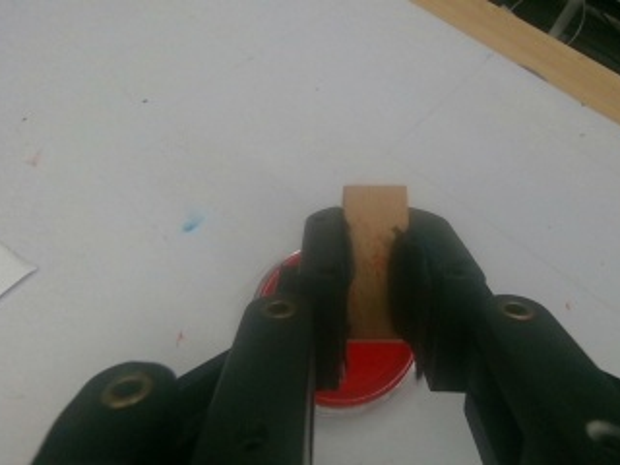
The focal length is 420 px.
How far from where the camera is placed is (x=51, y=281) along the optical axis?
20.5 centimetres

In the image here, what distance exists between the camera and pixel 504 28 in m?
0.371

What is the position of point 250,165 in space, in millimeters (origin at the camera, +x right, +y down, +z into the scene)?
(-34, -39, 249)

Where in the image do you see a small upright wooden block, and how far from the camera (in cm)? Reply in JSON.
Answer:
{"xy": [374, 252], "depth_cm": 10.2}

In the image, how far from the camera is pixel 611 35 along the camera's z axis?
4.619 feet

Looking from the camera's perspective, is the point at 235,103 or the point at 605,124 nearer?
the point at 235,103

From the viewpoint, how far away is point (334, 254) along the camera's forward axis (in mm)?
87

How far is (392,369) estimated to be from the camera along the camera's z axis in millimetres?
181

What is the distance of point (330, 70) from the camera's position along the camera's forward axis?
296 mm

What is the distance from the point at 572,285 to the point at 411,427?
124 millimetres

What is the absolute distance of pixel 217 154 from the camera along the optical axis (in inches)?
9.88

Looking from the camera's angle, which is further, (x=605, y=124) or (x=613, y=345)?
(x=605, y=124)

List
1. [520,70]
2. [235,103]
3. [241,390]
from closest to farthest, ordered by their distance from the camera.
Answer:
[241,390] → [235,103] → [520,70]

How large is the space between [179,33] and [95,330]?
21.3 cm

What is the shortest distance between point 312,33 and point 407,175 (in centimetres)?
14.1

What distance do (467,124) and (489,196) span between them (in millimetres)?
59

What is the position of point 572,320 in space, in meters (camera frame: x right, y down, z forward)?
(0.141, 0.047, 0.216)

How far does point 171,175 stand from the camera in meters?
0.241
